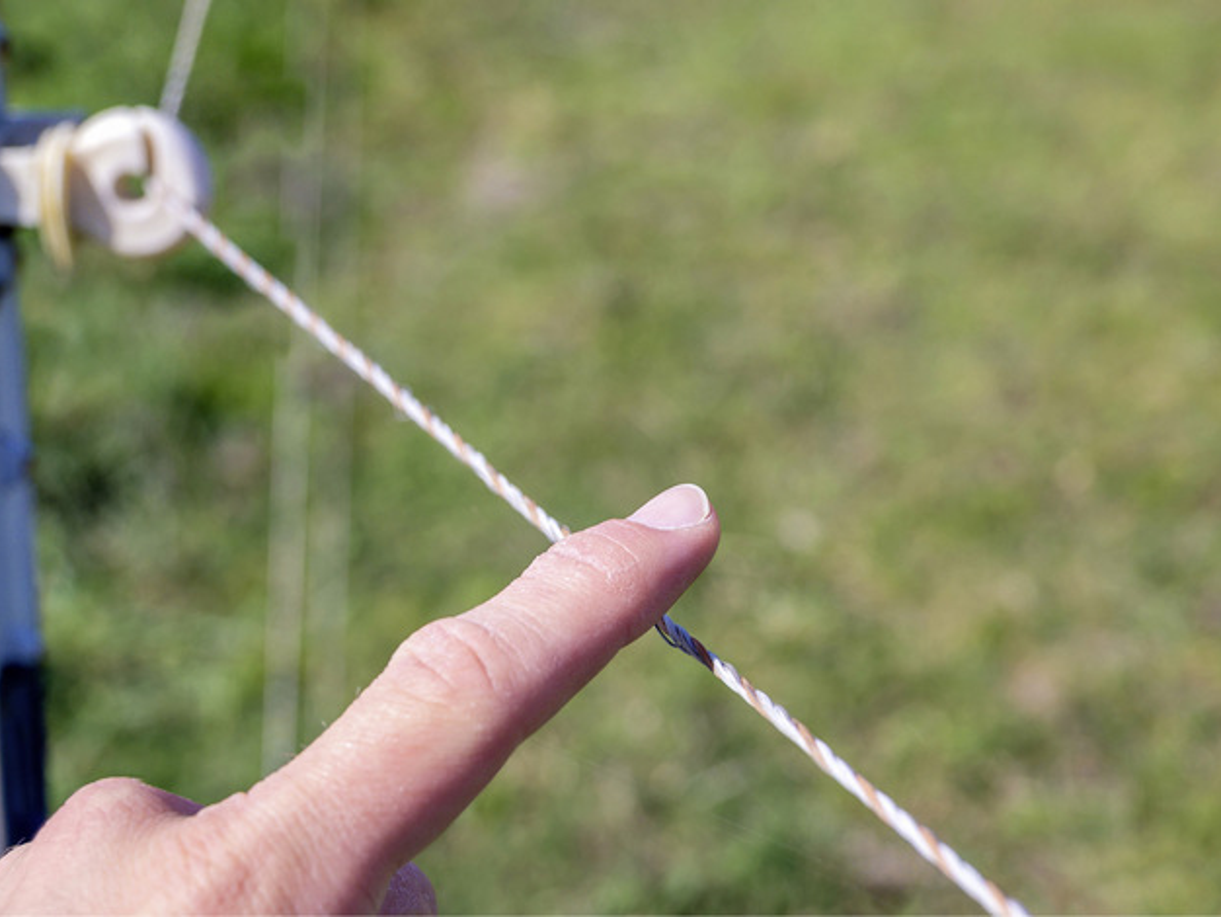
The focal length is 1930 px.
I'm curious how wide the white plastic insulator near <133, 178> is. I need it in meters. 0.040 m wide.
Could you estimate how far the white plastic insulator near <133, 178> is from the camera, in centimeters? About 55.3 cm from the camera.
